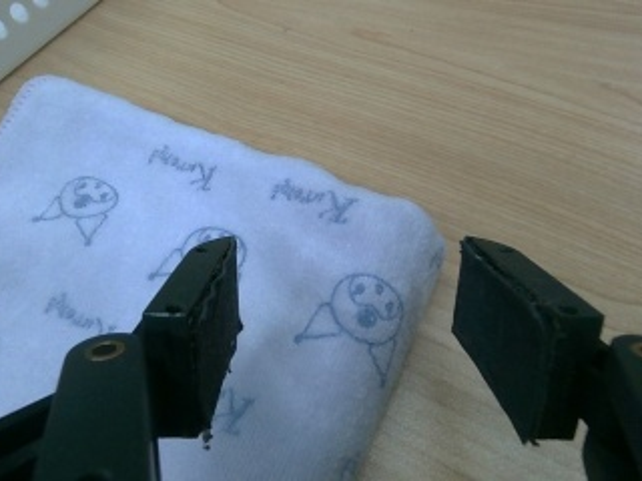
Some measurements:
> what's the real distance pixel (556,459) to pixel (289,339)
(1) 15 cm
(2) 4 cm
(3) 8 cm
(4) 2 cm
3
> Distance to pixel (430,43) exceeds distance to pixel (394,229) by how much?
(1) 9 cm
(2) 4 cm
1
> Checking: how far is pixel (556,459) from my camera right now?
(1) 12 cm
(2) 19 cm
1
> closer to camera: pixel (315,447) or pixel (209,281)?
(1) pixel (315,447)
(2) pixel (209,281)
2
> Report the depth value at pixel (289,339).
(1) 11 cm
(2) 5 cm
1
